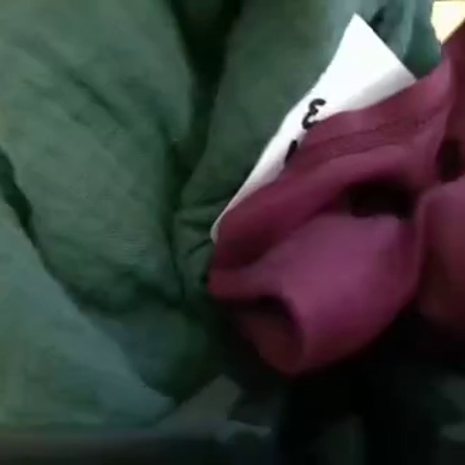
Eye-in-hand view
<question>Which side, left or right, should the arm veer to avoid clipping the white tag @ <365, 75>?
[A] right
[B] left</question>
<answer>[B] left</answer>
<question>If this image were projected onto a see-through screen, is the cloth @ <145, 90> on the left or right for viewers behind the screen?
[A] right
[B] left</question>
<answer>[A] right</answer>
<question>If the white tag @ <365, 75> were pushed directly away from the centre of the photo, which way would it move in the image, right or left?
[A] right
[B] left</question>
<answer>[A] right</answer>
